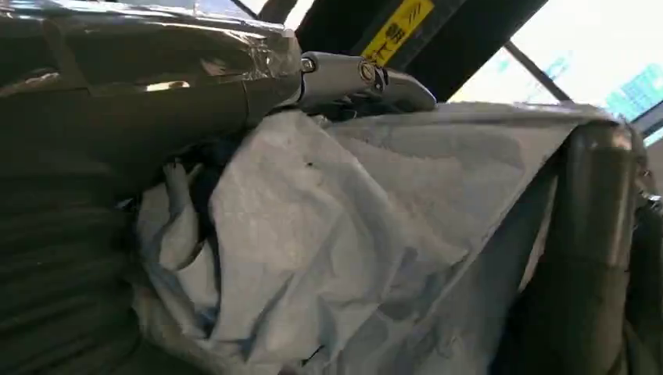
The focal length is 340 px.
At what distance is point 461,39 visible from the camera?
0.920ft

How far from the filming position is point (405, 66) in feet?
0.99

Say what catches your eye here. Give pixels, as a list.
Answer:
- parcel (337, 233)

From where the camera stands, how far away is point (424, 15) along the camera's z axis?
0.902 feet

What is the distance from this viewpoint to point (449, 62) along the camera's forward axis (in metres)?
0.29

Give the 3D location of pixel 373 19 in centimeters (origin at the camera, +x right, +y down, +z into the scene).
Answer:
(3.1, -14.5, 28.3)

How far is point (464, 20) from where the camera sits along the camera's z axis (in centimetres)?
27.2

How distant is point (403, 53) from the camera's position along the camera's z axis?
0.29 meters

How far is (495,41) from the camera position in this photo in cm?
27.8

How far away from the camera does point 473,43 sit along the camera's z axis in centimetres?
28.1
